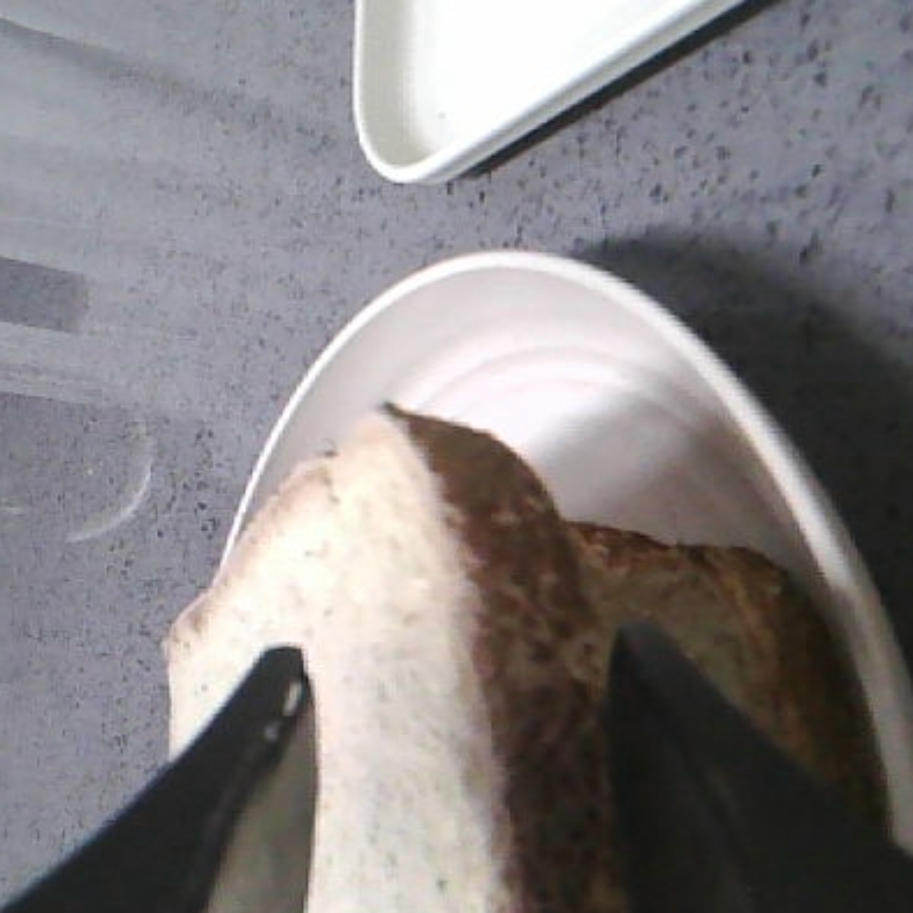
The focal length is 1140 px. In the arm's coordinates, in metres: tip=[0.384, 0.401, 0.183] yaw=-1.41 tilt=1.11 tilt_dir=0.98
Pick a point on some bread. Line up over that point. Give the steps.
Bread: pixel (450, 612)
Spot straight below the gripper: (577, 725)
Gap right in the picture ≈ -0.016 m
Gap up in the picture ≈ 0.014 m
Picture right, in the arm's axes = (cos(yaw), sin(yaw)) = (cos(-1.41), sin(-1.41)) = (0.160, -0.987)
Picture up, in the arm's axes = (-sin(yaw), cos(yaw)) = (0.987, 0.160)
Move = gap right · picture right + gap up · picture up = -0.016 · (0.160, -0.987) + 0.014 · (0.987, 0.160) = (0.011, 0.018) m
Target = tip + move = (0.384, 0.401) + (0.011, 0.018) = (0.395, 0.419) m
Length of the move = √(0.011² + 0.018²) = 0.021 m
Already lined up (within 0.02 m)? 0.021 ≥ 0.02, so no
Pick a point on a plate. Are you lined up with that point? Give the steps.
Plate: pixel (538, 351)
Spot straight below the gripper: (577, 725)
Gap right in the picture ≈ -0.049 m
Gap up in the picture ≈ 0.066 m
Picture right, in the arm's axes = (cos(yaw), sin(yaw)) = (cos(-1.41), sin(-1.41)) = (0.160, -0.987)
Picture up, in the arm's axes = (-sin(yaw), cos(yaw)) = (0.987, 0.160)
Move = gap right · picture right + gap up · picture up = -0.049 · (0.160, -0.987) + 0.066 · (0.987, 0.160) = (0.057, 0.059) m
Target = tip + move = (0.384, 0.401) + (0.057, 0.059) = (0.441, 0.460) m
Length of the move = √(0.057² + 0.059²) = 0.082 m
Lined up (within 0.02 m)? 0.082 ≥ 0.02, so no
